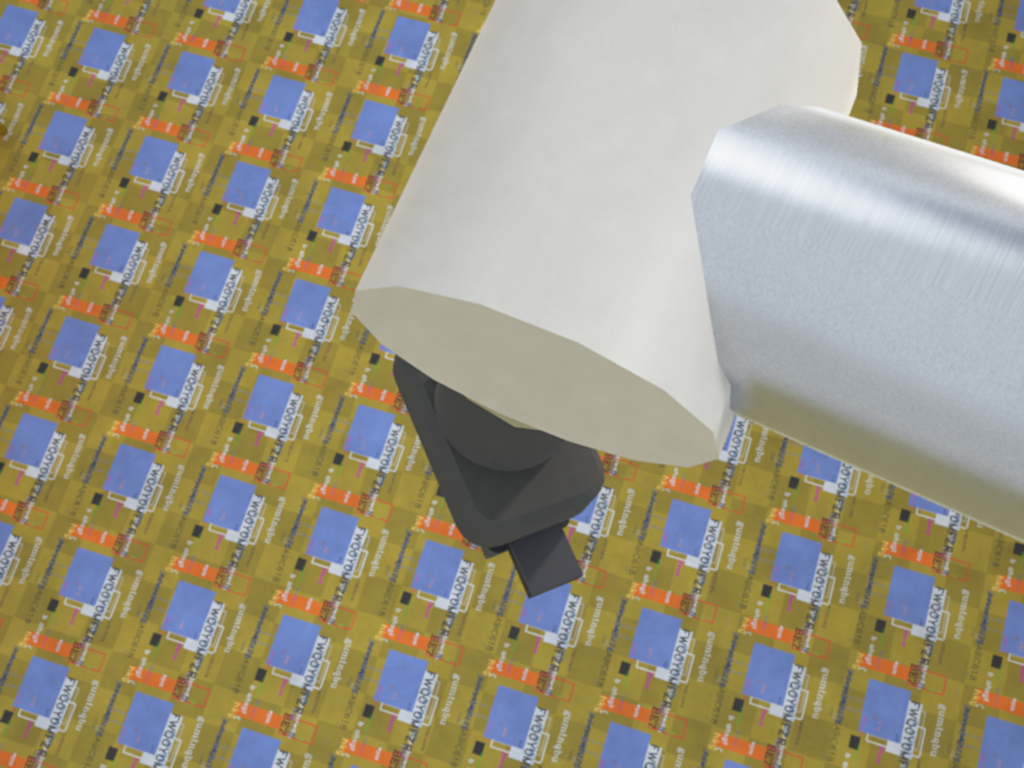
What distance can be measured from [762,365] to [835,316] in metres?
0.020

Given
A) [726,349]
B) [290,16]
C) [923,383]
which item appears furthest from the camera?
[290,16]

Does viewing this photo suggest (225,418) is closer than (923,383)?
No

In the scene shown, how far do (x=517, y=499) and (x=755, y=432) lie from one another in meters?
1.168

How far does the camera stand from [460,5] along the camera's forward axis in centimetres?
170.8

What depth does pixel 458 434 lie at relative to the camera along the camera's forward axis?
1.242ft

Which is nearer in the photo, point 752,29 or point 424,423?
point 752,29

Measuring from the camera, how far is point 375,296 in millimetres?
248

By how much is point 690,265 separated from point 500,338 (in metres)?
0.044

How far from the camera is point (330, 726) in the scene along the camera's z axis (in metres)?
1.425

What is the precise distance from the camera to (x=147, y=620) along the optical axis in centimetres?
147.1

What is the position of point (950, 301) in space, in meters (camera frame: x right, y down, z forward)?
(0.085, -0.016, 0.209)

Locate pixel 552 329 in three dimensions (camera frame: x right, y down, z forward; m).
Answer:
(0.008, -0.011, 0.218)

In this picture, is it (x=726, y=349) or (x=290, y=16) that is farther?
(x=290, y=16)

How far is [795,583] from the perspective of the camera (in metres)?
1.451

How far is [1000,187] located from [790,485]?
51.63 inches

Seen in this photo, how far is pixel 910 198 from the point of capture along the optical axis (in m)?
0.217

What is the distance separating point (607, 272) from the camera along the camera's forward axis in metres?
0.221

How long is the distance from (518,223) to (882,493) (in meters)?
1.365

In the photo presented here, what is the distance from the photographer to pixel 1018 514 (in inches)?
8.59

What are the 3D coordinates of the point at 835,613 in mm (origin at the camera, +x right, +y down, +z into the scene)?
(432, 307, 1439)

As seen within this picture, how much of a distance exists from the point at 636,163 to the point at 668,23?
3.4 cm

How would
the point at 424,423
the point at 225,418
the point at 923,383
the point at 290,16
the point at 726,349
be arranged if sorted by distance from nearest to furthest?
the point at 923,383 < the point at 726,349 < the point at 424,423 < the point at 225,418 < the point at 290,16
